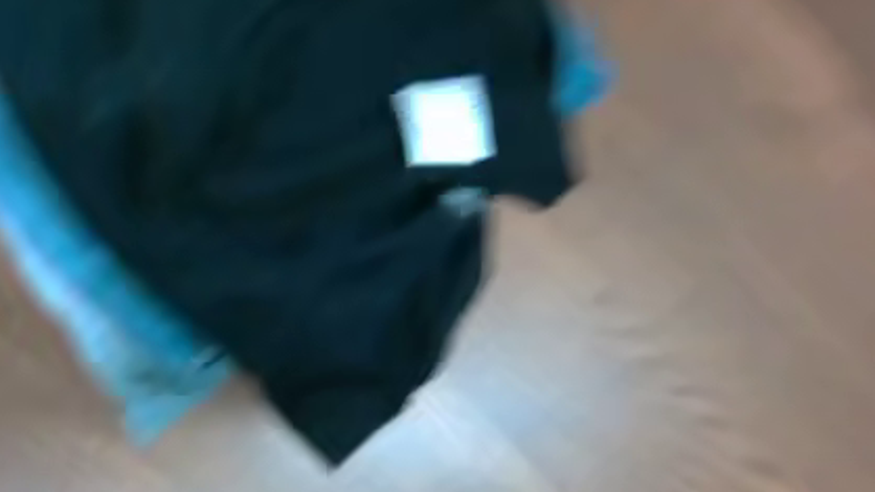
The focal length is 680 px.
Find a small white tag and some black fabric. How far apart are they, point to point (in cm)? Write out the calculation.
Small white tag: pixel (442, 107), depth ≈ 23.6 cm
Black fabric: pixel (199, 76), depth ≈ 24.2 cm
Gap across the image ≈ 8.8 cm
Depth gap = 24.2 - 23.6 = 0.6 cm
Straight-line distance = √(gap across the image² + depth gap²) = √(8.8² + 0.6²) = 8.8 cm
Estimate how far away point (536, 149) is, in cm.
24.7
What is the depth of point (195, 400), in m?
0.380
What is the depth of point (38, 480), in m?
0.395
